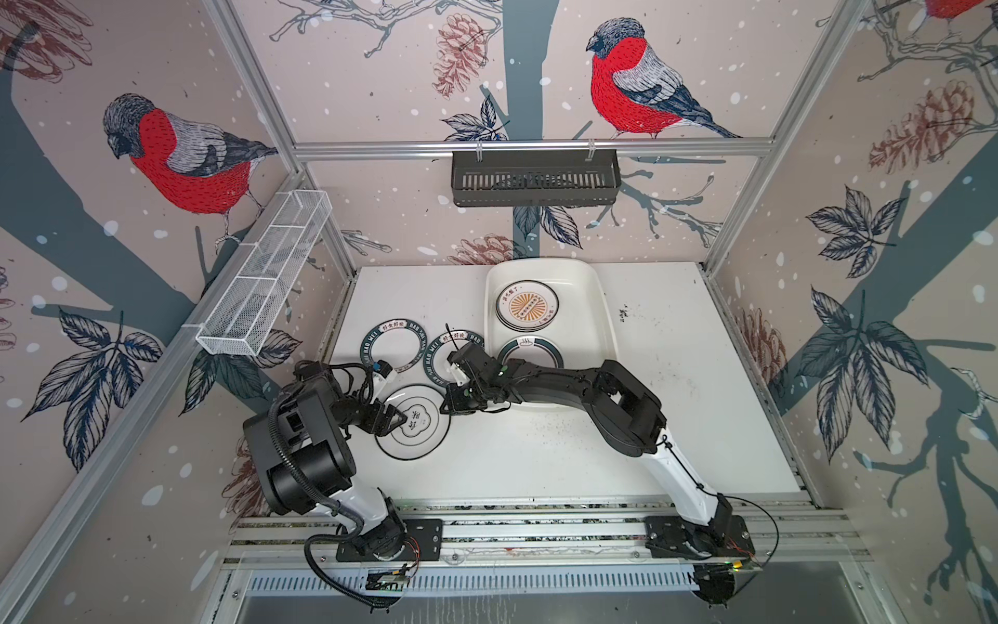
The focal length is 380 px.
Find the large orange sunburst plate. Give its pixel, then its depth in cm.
(523, 306), 110.3 cm
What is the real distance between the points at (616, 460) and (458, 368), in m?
0.41
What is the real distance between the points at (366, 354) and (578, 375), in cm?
63.9
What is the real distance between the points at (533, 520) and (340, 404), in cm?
46.0
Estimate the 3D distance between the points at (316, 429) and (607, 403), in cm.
40.1
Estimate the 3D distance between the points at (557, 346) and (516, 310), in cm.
16.1
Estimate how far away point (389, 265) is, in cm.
126.4
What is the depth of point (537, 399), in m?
0.68
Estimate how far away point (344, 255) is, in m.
1.22
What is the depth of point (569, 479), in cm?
82.8
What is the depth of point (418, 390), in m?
0.93
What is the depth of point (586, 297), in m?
1.15
